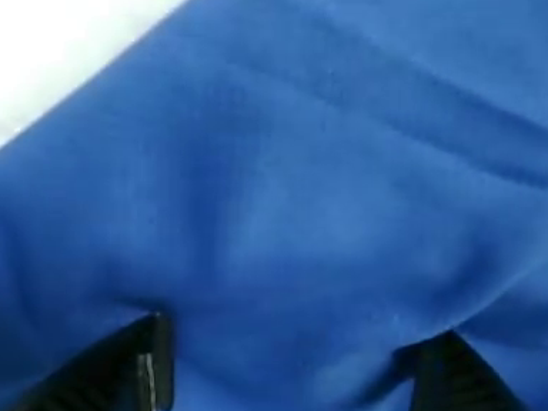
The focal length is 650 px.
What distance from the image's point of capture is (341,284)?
4.35 inches

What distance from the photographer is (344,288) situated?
11.1cm

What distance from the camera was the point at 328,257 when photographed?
107 mm

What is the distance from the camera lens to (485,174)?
10.6cm

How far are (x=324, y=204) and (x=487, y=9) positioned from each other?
0.119ft

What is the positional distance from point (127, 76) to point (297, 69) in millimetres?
25

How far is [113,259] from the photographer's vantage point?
104 mm

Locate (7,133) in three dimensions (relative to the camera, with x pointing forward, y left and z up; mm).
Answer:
(105, 44, 12)

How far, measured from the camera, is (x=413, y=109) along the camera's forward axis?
0.330 ft

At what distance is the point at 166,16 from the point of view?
100 mm

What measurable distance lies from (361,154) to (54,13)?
0.05 m

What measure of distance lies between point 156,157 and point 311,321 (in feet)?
0.13

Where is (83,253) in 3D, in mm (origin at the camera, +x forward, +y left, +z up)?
(103, 31, -8)

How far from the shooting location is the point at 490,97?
10.0 cm

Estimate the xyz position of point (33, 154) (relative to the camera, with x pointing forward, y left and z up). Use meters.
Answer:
(0.096, 0.036, 0.008)

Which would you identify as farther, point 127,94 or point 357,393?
point 357,393

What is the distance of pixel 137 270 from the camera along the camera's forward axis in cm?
10.6
